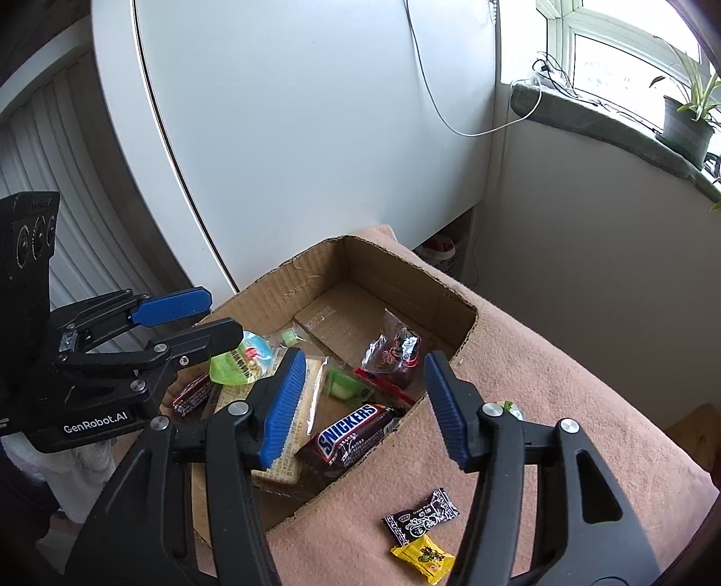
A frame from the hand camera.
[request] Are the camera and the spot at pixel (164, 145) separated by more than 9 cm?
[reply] Yes.
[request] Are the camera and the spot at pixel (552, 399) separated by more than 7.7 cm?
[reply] Yes.
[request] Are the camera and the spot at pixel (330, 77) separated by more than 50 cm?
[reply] No.
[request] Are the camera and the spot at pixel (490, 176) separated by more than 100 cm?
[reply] No.
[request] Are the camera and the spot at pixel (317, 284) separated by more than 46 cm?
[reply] No.
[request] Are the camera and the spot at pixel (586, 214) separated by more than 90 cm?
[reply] No.
